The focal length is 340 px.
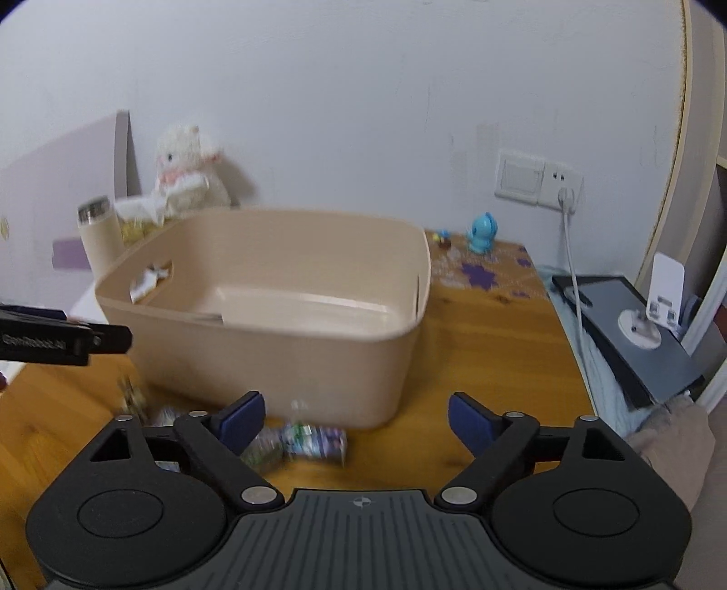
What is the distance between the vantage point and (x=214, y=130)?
0.558m

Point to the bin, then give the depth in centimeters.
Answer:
[273, 291], 43.0 centimeters

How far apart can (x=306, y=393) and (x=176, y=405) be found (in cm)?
15.5

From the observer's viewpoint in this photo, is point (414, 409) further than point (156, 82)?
No

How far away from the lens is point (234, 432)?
0.339 ft

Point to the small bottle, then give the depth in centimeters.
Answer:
(300, 443), 24.4 centimeters

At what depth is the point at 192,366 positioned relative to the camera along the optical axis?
24.5 centimetres

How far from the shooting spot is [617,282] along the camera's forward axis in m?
0.565

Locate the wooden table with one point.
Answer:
[491, 345]

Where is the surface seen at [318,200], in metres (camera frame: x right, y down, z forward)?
(-0.089, -0.230, 0.631)

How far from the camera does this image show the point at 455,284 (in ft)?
1.553

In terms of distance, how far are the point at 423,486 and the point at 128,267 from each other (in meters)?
0.353

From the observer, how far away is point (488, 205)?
58.2cm

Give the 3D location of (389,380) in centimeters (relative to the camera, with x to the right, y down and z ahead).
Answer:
(1.8, 4.3, 23.2)

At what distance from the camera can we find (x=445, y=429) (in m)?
0.286

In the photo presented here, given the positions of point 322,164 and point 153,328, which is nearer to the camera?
point 153,328

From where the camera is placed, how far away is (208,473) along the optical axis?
63mm

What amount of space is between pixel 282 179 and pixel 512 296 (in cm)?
47.1

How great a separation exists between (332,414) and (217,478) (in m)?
0.202

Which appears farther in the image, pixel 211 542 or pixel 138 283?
pixel 138 283
